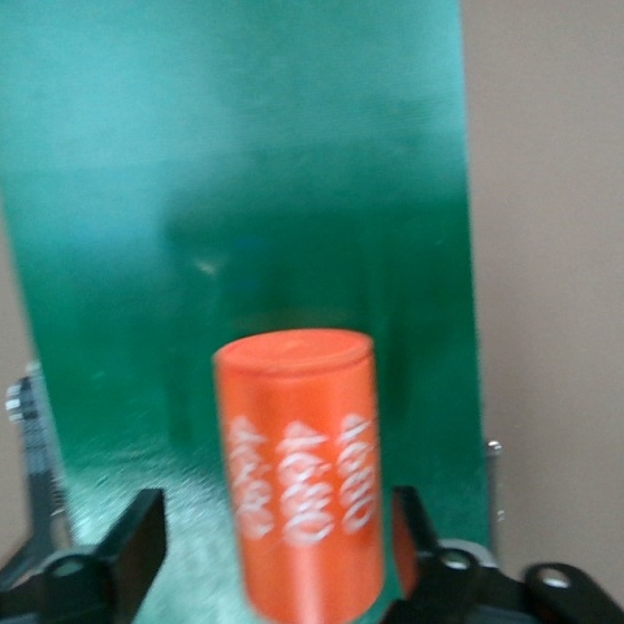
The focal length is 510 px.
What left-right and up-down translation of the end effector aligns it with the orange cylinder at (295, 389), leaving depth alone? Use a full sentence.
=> You point straight at the orange cylinder at (295, 389) after moving 6 millimeters right and 48 millimeters up.
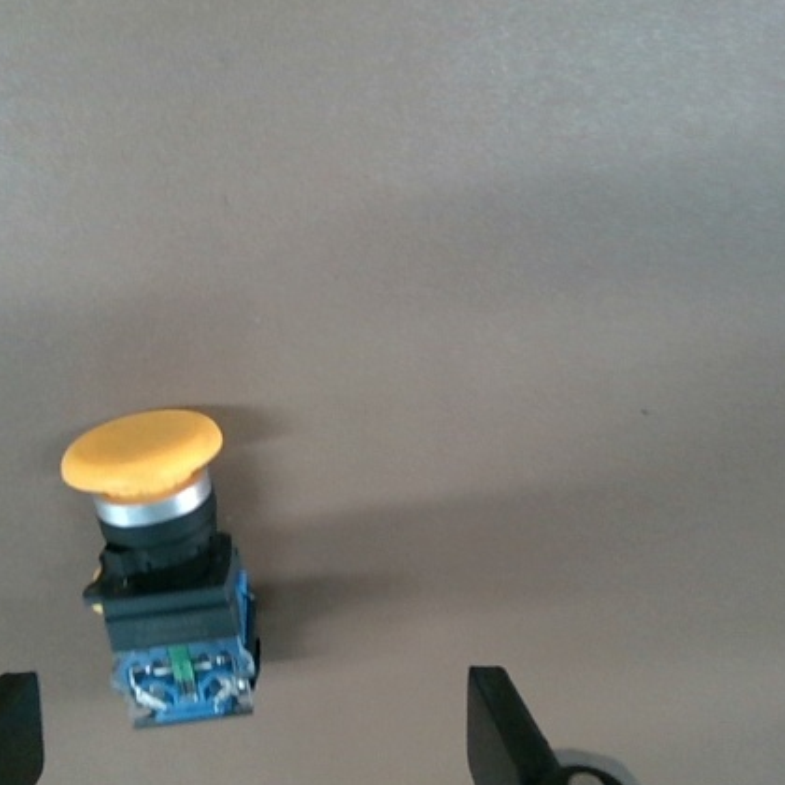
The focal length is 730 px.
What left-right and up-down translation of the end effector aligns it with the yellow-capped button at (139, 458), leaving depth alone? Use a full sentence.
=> You point straight at the yellow-capped button at (139, 458) after moving 28 millimeters left and 51 millimeters up.
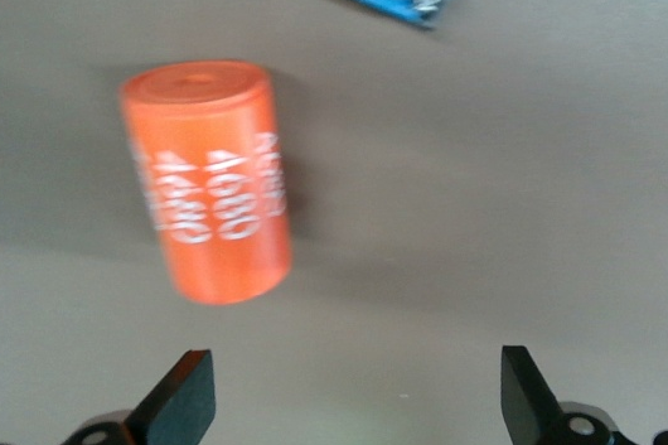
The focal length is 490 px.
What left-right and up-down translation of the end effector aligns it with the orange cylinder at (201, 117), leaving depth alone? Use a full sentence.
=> You point straight at the orange cylinder at (201, 117) after moving 49 millimeters left and 81 millimeters up.
